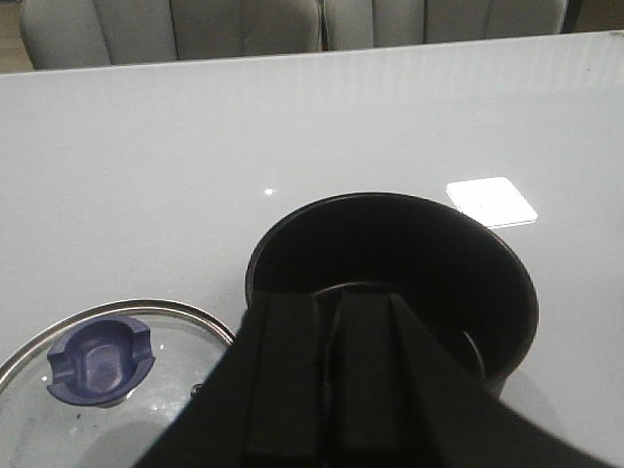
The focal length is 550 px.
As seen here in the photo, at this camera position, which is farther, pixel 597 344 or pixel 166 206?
pixel 166 206

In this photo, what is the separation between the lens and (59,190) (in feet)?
1.784

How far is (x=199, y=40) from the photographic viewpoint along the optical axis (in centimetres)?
101.9

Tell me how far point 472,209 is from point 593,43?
0.518 meters

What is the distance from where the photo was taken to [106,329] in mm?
346

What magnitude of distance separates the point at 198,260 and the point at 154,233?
0.058m

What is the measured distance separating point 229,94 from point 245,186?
0.203m

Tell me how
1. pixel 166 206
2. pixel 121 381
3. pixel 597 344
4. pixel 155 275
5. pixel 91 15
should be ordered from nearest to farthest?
pixel 121 381 < pixel 597 344 < pixel 155 275 < pixel 166 206 < pixel 91 15

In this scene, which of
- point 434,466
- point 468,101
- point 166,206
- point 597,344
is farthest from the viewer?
point 468,101

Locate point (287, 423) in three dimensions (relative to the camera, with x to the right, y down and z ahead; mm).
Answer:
(-3, 26, 79)

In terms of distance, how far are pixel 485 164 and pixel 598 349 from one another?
0.246 meters

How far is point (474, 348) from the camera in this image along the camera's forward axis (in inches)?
15.27

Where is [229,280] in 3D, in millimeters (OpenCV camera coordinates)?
(-67, 37, 452)

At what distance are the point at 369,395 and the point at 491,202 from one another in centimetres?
48.3

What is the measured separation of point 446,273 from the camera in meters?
0.402

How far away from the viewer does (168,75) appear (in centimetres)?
74.1

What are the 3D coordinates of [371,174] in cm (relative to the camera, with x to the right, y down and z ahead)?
(6.2, -6.3, 57.2)

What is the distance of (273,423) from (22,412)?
0.349 metres

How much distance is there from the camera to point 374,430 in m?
0.083

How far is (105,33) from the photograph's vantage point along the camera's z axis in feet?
3.110

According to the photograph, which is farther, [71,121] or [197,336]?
[71,121]

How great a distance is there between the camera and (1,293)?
441 mm

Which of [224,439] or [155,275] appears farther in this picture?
[155,275]
